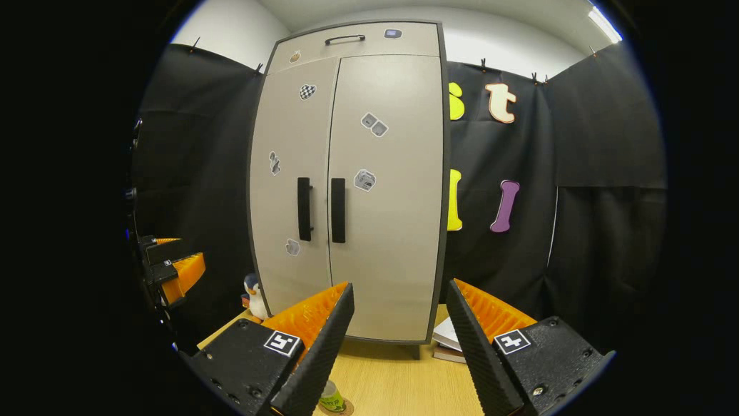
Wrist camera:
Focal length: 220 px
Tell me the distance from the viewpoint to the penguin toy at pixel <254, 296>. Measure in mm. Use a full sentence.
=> The estimated depth of the penguin toy at pixel <254, 296> from the camera is 621 millimetres.
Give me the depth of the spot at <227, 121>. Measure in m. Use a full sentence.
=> The distance from the camera to the spot at <227, 121> is 0.882 metres.
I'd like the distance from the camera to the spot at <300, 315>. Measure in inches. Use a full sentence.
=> The distance from the camera to the spot at <300, 315> is 4.0 inches.
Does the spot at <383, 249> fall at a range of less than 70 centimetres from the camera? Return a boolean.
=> True
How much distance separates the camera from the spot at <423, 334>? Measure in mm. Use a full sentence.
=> The camera is separated from the spot at <423, 334> by 461 millimetres.
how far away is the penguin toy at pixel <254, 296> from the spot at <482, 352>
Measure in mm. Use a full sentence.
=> Taking depth into account, the spot at <482, 352> and the penguin toy at pixel <254, 296> are 786 millimetres apart.
